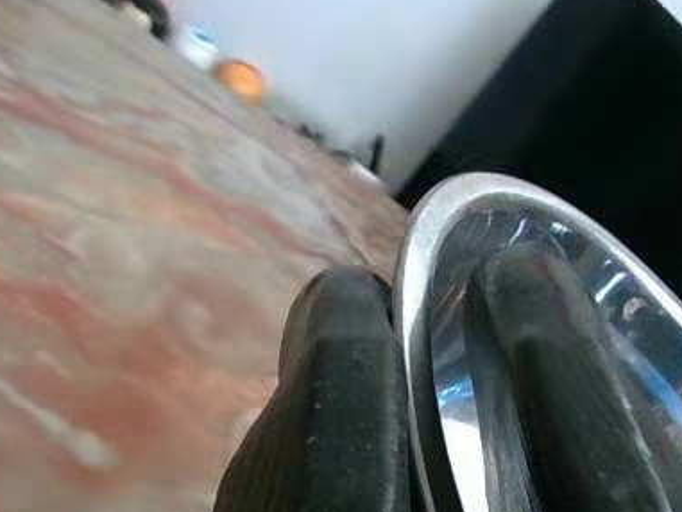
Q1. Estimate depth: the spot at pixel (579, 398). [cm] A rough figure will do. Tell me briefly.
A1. I'd estimate 6 cm.

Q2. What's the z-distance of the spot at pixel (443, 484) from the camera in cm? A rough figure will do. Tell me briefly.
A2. Depth: 7 cm.

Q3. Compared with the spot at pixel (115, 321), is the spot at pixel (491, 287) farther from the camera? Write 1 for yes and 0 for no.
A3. 0

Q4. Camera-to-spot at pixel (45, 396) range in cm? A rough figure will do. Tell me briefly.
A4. The depth is 28 cm.

